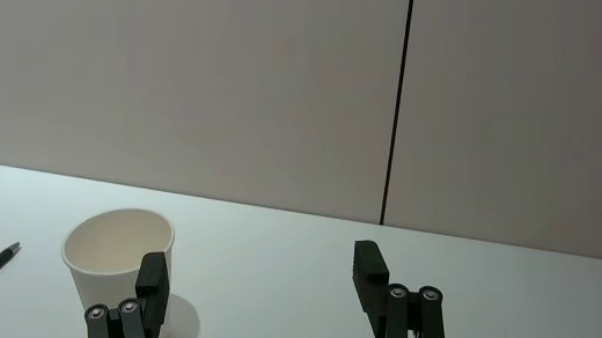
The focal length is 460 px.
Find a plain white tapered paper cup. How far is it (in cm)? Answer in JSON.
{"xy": [104, 248], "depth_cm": 39.5}
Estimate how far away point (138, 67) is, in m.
0.58
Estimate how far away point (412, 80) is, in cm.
48.8
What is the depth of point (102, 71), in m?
0.59
